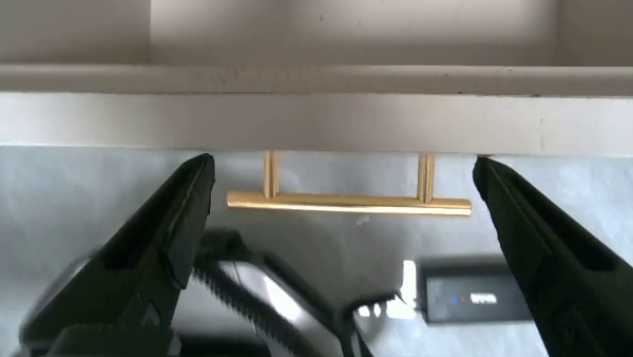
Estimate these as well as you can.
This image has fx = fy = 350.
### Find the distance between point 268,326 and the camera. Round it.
41 cm

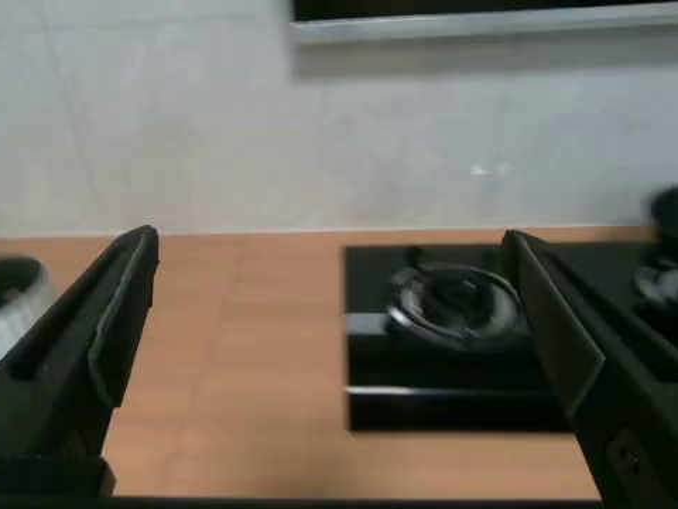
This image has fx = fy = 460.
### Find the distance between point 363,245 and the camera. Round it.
90 cm

